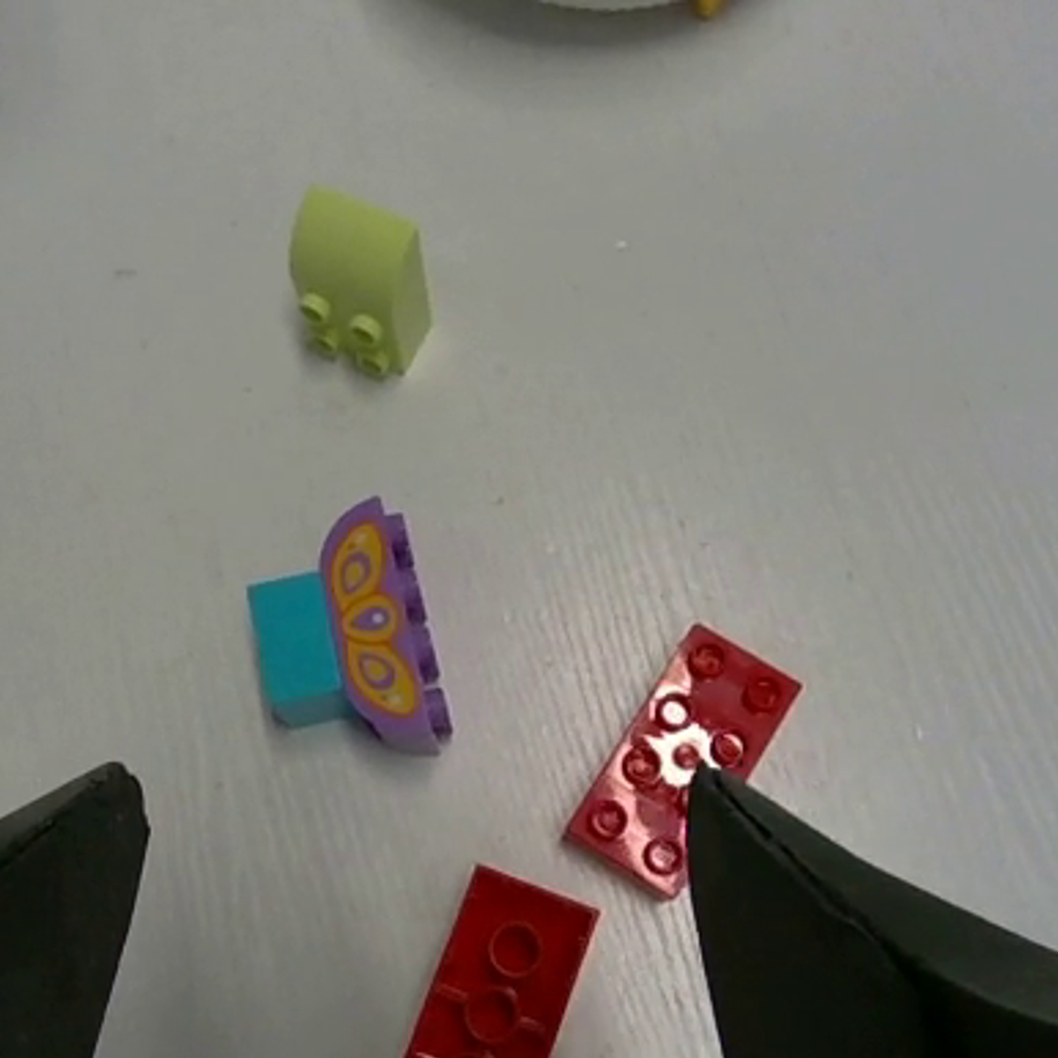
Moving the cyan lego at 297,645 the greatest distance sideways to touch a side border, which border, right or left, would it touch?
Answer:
right
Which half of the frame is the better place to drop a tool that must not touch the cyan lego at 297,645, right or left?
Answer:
right
